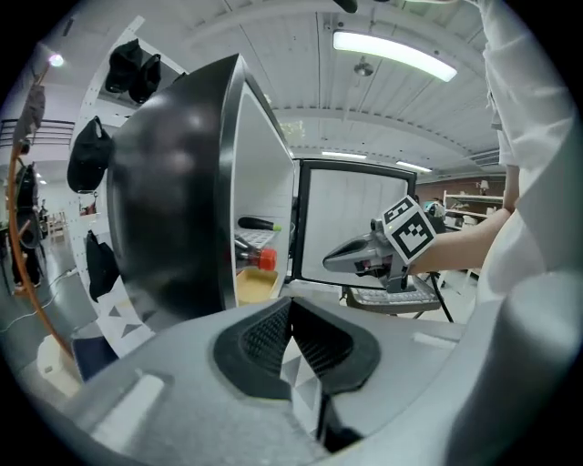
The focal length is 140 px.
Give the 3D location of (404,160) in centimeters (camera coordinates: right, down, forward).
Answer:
(356.2, -225.8, 332.1)

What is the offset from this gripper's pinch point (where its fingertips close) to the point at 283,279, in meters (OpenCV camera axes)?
(-0.036, 0.133, 0.407)

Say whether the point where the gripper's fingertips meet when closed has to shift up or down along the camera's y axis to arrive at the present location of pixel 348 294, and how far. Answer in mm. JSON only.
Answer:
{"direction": "down", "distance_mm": 309}

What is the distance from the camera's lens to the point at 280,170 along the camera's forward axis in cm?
46.0

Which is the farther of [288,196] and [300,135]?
[288,196]

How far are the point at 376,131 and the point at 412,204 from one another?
360.6 centimetres

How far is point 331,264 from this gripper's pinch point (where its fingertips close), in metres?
0.154

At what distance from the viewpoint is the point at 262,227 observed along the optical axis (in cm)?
48.3

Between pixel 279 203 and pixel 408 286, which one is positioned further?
pixel 279 203

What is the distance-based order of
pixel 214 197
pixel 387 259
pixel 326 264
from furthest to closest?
pixel 326 264 > pixel 387 259 > pixel 214 197

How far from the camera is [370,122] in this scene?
1.945 meters

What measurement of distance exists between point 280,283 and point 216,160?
0.451m

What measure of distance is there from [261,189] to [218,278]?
0.417 meters

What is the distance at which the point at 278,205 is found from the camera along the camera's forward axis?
491 mm

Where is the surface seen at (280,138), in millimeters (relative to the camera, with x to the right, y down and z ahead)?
(-22, -193, 252)

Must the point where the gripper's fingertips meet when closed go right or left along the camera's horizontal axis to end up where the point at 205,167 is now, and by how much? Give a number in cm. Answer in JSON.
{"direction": "left", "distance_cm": 7.9}

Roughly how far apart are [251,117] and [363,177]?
0.392m

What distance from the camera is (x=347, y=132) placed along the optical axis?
2.742 meters

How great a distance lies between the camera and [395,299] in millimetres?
594

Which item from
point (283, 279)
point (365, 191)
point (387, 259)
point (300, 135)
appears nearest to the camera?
point (387, 259)

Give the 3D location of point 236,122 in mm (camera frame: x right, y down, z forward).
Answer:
(-51, -104, 104)

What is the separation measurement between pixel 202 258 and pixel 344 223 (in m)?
0.444

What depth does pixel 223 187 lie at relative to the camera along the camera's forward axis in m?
0.108

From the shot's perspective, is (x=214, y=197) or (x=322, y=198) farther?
(x=322, y=198)

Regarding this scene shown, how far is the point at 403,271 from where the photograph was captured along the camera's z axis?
0.180 meters

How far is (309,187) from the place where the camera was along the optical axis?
452 millimetres

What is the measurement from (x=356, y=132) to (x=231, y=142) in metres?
3.773
